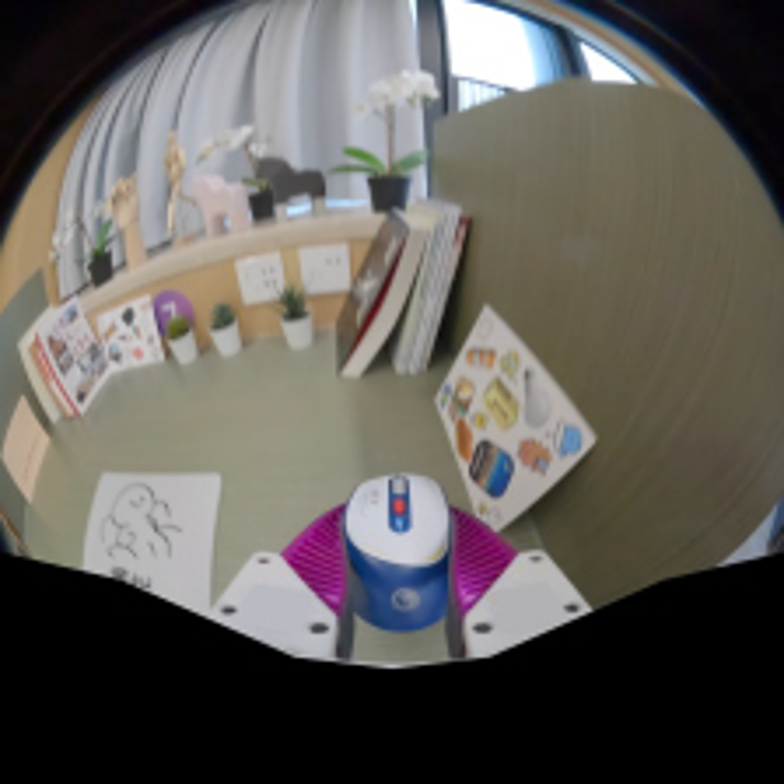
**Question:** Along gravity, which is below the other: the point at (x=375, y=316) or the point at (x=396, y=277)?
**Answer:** The point at (x=375, y=316)

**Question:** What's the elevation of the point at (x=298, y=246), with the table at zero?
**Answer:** Roughly 17.0 cm

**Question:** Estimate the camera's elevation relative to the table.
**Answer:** Roughly 28.2 cm

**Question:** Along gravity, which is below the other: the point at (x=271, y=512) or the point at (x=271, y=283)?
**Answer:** The point at (x=271, y=512)

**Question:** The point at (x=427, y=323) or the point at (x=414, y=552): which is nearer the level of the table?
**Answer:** The point at (x=427, y=323)

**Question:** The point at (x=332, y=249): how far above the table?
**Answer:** Roughly 15.6 cm

